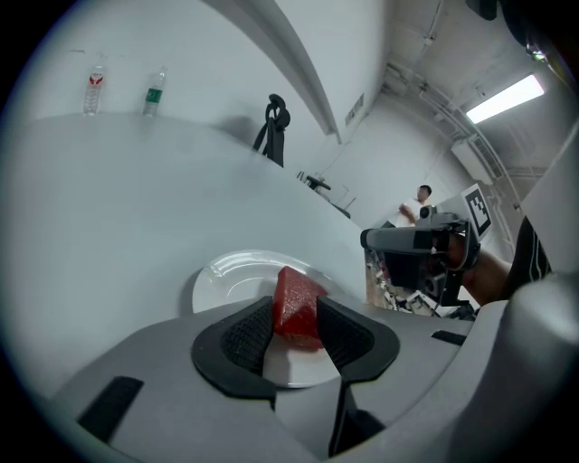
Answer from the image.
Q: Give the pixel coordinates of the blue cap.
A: Blue cap not found.
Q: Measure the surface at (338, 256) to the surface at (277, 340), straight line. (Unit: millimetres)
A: 195 millimetres.
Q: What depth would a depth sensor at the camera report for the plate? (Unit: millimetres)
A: 103 millimetres.
